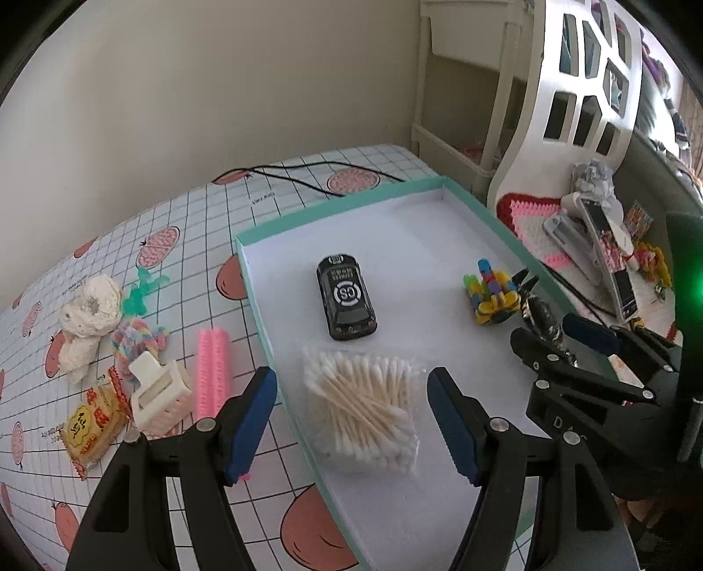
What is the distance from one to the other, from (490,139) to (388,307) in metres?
0.29

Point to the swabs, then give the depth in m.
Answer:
[364,413], 0.138 m

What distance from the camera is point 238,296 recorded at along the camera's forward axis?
220 millimetres

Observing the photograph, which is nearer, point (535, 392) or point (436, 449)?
point (535, 392)

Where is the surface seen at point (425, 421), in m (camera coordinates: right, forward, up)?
(0.048, 0.158, -0.077)

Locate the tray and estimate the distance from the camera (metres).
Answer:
(483,211), 0.237 metres

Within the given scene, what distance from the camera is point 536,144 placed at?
0.676 ft

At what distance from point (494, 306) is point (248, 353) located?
182 millimetres

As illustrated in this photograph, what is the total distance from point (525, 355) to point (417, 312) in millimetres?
89

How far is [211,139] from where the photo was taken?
13.75 inches

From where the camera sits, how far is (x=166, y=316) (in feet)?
0.68

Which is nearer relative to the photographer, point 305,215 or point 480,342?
point 480,342

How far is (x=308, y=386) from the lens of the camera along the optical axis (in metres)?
0.15

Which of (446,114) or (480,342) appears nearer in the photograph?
(480,342)

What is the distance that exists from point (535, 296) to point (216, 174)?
50.0 centimetres

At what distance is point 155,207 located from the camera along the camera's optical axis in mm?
310

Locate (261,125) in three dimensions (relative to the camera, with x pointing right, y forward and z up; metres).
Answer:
(-0.150, 0.368, 0.297)

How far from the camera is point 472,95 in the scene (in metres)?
0.40

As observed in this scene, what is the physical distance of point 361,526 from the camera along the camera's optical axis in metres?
0.12
